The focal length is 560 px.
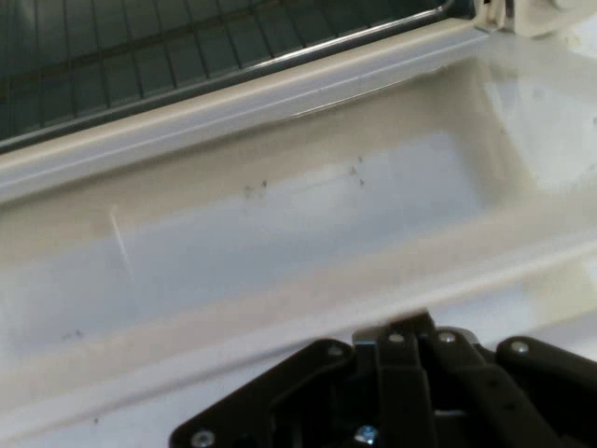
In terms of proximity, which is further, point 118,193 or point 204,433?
point 118,193

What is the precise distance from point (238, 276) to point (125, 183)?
0.364ft

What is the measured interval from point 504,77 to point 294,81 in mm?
143

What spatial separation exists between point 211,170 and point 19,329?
0.148 m

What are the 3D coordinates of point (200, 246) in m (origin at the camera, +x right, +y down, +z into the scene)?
(-0.061, 0.014, 0.346)

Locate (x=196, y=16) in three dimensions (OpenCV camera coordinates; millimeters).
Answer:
(-78, -157, 431)

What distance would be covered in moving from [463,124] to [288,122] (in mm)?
116

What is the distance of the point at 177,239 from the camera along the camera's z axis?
0.350 metres

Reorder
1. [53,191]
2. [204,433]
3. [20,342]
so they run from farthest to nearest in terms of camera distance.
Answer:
1. [53,191]
2. [20,342]
3. [204,433]

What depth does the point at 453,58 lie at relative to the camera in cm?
38.5

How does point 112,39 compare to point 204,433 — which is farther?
point 112,39

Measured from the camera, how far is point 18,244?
0.352 metres

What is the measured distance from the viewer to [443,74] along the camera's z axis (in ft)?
1.297

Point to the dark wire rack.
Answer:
(141, 66)

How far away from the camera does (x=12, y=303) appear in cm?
32.8

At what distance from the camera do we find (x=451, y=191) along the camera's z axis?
1.130ft

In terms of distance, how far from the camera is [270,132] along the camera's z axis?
1.275 feet

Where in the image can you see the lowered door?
(280, 224)

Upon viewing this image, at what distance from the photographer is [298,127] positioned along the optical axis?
0.388 metres
